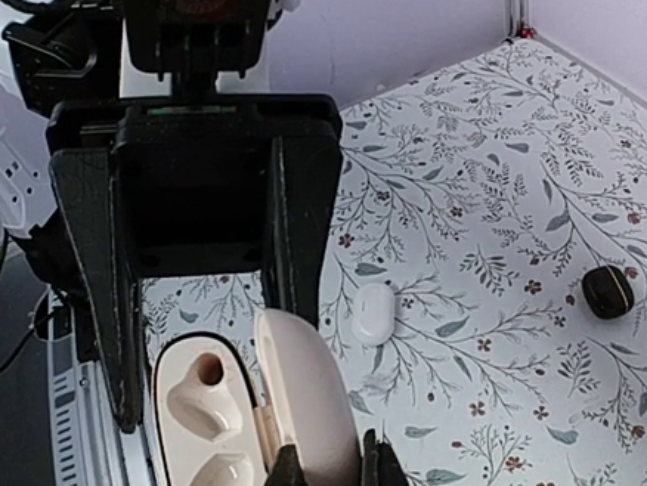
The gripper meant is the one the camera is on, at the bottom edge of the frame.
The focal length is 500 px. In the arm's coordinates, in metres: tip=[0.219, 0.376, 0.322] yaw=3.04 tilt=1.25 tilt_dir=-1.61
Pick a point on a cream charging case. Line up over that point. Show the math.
Cream charging case: pixel (220, 437)
Going straight down, the gripper lands at: (336, 464)
Gap right in the image ~ -0.025 m
Gap up in the image ~ 0.006 m
Image right, in the arm's axes = (cos(yaw), sin(yaw)) = (cos(3.04), sin(3.04)) = (-0.995, 0.101)
Image up, in the arm's axes = (-sin(yaw), cos(yaw)) = (-0.101, -0.995)
Move = gap right * image right + gap up * image up = -0.025 * (-0.995, 0.101) + 0.006 * (-0.101, -0.995) = (0.024, -0.008) m
Goal = tip + move = (0.219, 0.376) + (0.024, -0.008) = (0.243, 0.368) m
Distance to move = sqrt(0.024**2 + (-0.008)**2) = 0.025 m
Lined up already (within 0.02 m)? 0.025 >= 0.02, so no
